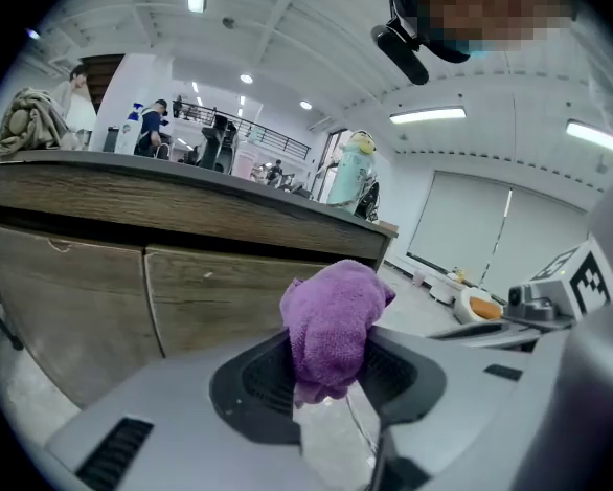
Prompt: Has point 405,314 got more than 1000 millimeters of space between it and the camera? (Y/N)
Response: Y

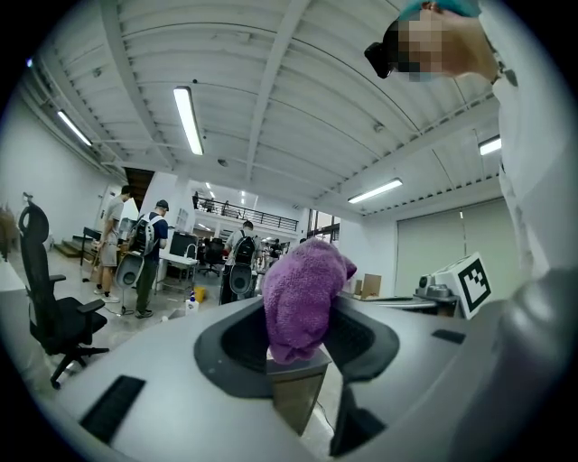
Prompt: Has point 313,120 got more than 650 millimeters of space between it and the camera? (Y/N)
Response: Y

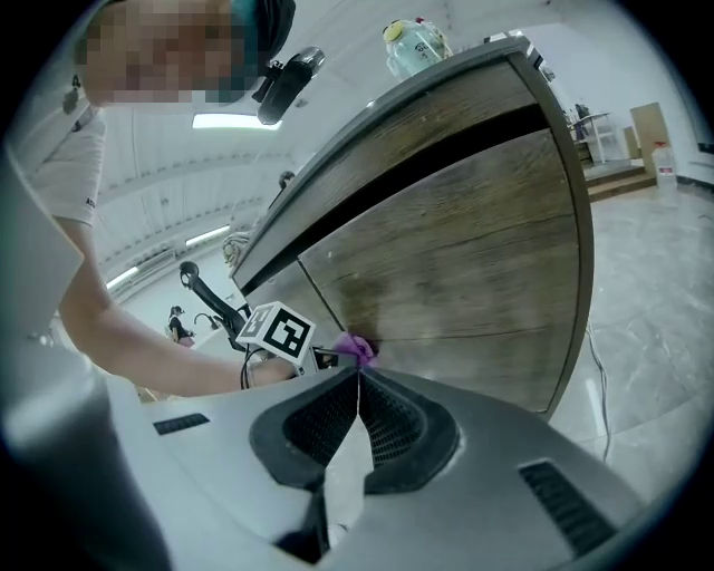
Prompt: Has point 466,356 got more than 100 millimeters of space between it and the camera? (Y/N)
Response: Y

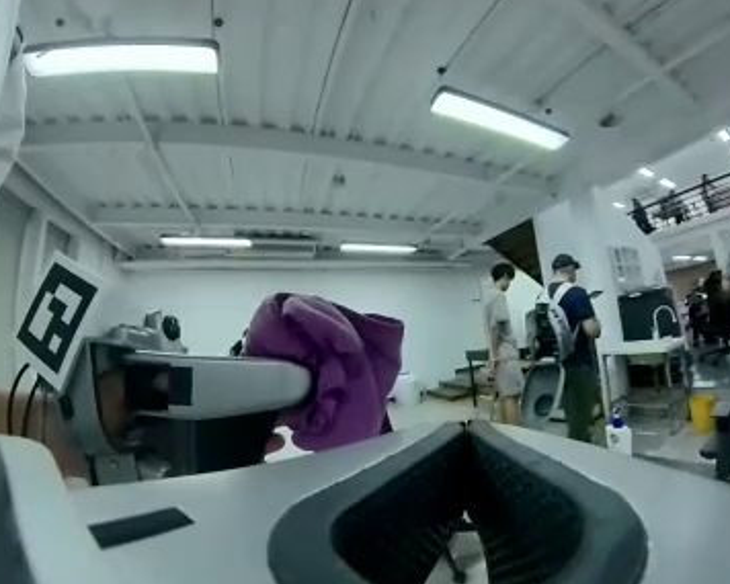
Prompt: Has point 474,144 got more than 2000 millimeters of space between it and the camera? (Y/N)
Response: Y

